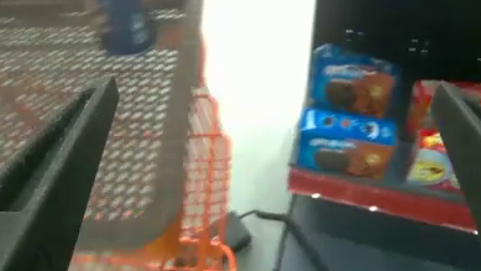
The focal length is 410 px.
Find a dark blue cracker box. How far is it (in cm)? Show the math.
Position in the image: (348, 141)
Opposite edges: (299, 136), (392, 151)
Apparent size = √((392 - 299)² + (151 - 136)²) = 94 px
Real size ≈ 12.9 cm
Distance = focal length × real size / apparent size = 410 × 12.9 / 94 = 56.3 cm
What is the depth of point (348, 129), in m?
0.56
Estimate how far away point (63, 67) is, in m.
0.41
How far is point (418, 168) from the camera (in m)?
0.57
